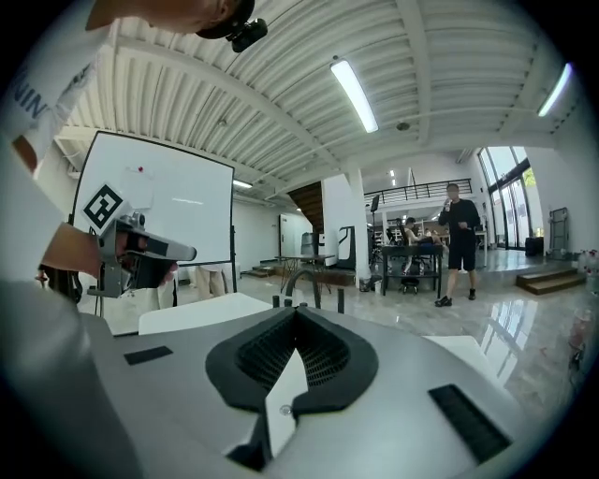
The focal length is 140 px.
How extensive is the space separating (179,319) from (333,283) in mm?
3018

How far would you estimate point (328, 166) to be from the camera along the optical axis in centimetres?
324.4

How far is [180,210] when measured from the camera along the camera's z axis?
2.820ft

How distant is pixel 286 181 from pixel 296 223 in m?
1.97

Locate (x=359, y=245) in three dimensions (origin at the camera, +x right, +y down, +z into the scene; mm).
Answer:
(1304, 191, 2797)

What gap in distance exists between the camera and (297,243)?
5670 mm

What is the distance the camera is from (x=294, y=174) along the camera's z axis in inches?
150.78

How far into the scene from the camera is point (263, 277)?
4190 millimetres

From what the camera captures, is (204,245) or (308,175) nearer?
(204,245)

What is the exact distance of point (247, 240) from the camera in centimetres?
486.8

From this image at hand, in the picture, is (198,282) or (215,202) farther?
(198,282)

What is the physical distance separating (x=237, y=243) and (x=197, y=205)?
3882 millimetres

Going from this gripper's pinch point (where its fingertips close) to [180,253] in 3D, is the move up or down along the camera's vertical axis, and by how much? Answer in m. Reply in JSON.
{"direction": "up", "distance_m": 0.027}

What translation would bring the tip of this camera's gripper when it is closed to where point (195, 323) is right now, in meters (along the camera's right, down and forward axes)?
(-0.557, 0.428, 0.500)

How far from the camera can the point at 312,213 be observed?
16.461ft

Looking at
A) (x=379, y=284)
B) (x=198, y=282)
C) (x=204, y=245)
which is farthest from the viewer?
(x=379, y=284)

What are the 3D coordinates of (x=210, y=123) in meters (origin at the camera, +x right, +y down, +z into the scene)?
(-1.419, -1.836, 1.715)

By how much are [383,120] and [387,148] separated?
801mm

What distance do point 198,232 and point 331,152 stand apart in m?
3.01

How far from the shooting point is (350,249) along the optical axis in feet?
10.77

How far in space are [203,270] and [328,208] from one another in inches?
125.05

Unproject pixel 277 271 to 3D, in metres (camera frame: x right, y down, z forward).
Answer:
(-0.624, 1.115, 4.345)

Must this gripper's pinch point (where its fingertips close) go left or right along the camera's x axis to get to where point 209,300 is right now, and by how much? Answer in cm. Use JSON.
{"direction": "left", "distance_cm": 66.1}

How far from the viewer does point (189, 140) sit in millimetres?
1955

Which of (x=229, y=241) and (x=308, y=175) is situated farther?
(x=308, y=175)

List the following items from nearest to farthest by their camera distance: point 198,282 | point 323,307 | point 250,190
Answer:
point 198,282 → point 323,307 → point 250,190

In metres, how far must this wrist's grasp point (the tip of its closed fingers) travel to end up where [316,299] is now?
0.61
